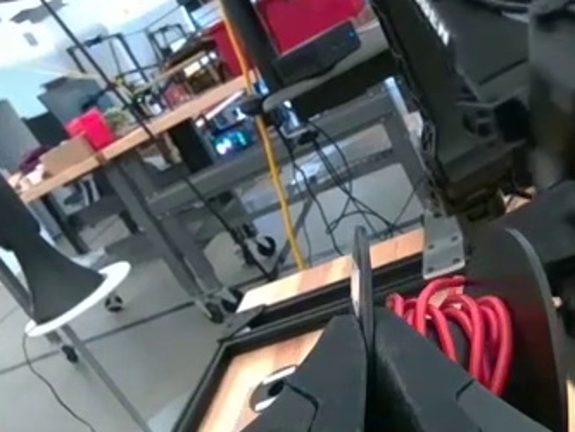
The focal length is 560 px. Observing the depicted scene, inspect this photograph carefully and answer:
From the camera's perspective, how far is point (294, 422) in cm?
6.2

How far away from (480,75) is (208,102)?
1.945 m

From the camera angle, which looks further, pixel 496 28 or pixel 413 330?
pixel 496 28

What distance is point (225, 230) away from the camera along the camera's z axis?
3.057 metres

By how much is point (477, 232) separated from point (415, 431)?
0.585m

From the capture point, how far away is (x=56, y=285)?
1834 mm

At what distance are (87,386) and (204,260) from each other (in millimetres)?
925

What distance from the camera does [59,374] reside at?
10.620 feet

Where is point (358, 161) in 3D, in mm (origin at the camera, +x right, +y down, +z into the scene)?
(287, -217, 2252)

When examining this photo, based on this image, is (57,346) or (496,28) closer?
(496,28)

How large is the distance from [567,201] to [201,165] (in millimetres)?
2734

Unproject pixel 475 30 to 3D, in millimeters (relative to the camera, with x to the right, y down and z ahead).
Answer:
(133, -130, 391)

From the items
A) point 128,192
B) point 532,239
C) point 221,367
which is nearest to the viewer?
point 532,239

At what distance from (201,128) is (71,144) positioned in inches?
26.99

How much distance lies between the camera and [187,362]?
2.573 meters

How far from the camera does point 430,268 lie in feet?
2.121

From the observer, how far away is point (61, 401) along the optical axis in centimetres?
284.0

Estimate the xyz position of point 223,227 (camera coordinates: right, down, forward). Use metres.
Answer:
(-0.313, 0.058, 2.793)

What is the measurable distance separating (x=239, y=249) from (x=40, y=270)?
1332mm

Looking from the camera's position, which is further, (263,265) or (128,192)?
(263,265)

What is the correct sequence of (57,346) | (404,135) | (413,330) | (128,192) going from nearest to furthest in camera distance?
(413,330) → (404,135) → (128,192) → (57,346)

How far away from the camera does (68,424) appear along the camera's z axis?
255.5 centimetres

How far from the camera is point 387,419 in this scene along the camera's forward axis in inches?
3.08
